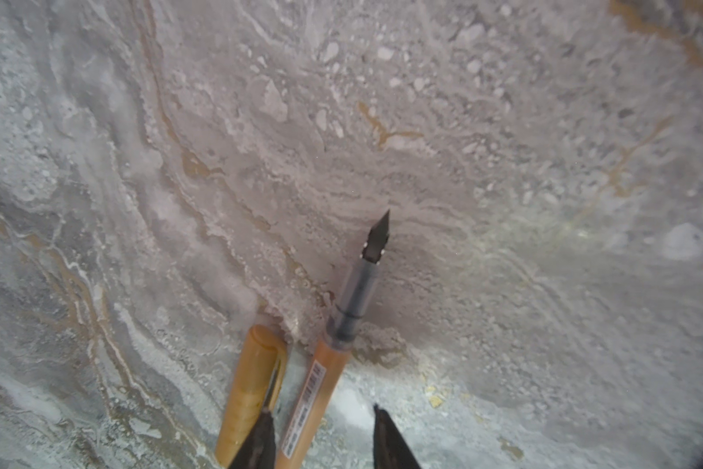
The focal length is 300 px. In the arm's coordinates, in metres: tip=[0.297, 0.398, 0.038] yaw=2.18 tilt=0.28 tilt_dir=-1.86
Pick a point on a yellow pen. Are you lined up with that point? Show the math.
Yellow pen: at (332, 354)
Where the gripper would land: (324, 402)
Gap right in the image ≈ 0.002 m
Gap up in the image ≈ 0.019 m
Image right, in the arm's axes = (cos(yaw), sin(yaw)) = (cos(2.18), sin(2.18)) = (-0.572, 0.820)
Image up, in the arm's axes = (-sin(yaw), cos(yaw)) = (-0.820, -0.572)
Move = gap right × image right + gap up × image up = 0.002 × (-0.572, 0.820) + 0.019 × (-0.820, -0.572) = (-0.017, -0.009) m
New position = tip + move = (0.297, 0.398) + (-0.017, -0.009) = (0.280, 0.389) m
Length of the move = √((-0.017)² + (-0.009)²) = 0.019 m
Lined up (within 0.02 m)? 0.019 < 0.02, so yes
